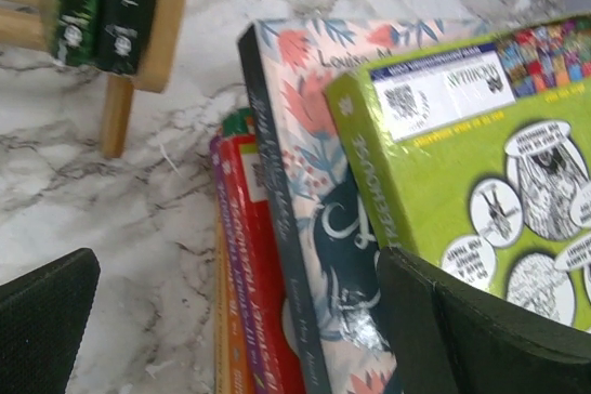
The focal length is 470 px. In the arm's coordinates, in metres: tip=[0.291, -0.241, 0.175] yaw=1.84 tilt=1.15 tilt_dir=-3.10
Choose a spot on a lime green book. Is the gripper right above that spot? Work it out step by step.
Lime green book: pixel (483, 130)
Spot straight below the gripper: (126, 280)
Error right in the picture ~ 0.099 m
Error up in the picture ~ 0.053 m
Picture right, in the arm's axes = (cos(yaw), sin(yaw)) = (cos(1.84), sin(1.84)) = (-0.266, 0.964)
Picture up, in the arm's axes = (-sin(yaw), cos(yaw)) = (-0.964, -0.266)
Move = error right * picture right + error up * picture up = 0.099 * (-0.266, 0.964) + 0.053 * (-0.964, -0.266) = (-0.077, 0.081) m
Target = tip + move = (0.291, -0.241) + (-0.077, 0.081) = (0.214, -0.160) m
Distance to move = sqrt((-0.077)**2 + 0.081**2) = 0.112 m
Lined up (within 0.02 m)? 0.112 >= 0.02, so no
